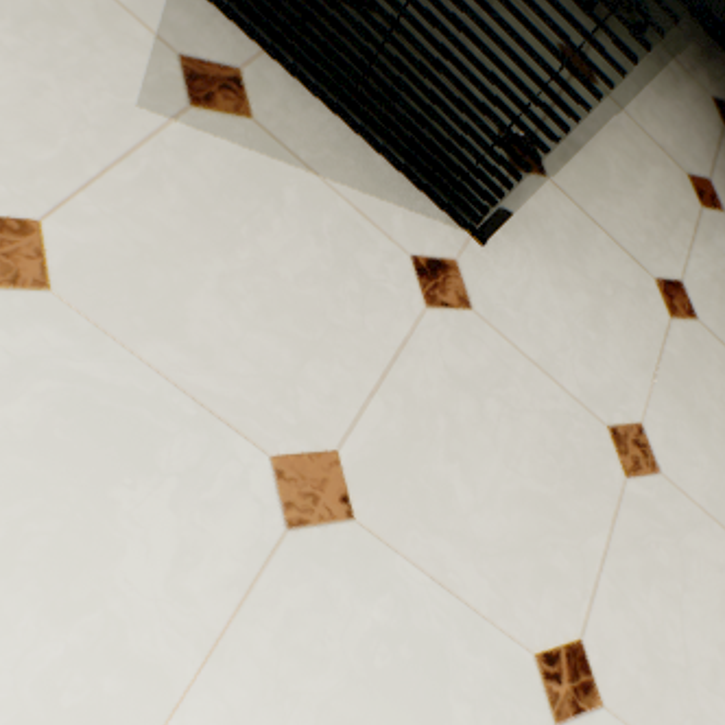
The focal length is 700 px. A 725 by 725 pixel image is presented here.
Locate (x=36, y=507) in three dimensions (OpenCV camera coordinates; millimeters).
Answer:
(-552, 252, 1183)

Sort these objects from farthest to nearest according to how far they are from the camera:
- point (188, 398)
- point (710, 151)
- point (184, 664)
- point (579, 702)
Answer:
point (710, 151), point (579, 702), point (188, 398), point (184, 664)

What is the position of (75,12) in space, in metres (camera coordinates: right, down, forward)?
(-0.66, -0.80, 1.74)

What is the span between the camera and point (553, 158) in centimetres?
250

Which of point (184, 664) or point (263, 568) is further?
point (263, 568)

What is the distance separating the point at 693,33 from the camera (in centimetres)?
368

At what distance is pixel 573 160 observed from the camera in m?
2.56

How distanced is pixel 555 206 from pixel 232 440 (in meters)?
1.48

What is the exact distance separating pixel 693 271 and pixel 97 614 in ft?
7.80

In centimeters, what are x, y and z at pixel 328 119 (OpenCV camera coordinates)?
(-9, -65, 201)

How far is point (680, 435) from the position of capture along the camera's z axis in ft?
7.06

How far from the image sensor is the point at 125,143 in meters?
1.64

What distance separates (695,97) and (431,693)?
309cm

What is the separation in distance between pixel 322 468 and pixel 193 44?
45.1 inches

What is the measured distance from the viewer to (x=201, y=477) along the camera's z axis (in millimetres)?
1348

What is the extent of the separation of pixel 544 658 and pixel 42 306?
4.25ft

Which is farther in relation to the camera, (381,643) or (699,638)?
(699,638)

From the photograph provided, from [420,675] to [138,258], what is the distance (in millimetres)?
1044

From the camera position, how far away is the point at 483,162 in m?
1.98

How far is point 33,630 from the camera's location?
1.09 metres

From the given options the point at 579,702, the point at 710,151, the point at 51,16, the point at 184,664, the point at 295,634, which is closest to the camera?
the point at 184,664

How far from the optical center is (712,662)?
5.82ft

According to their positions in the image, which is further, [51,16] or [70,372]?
[51,16]
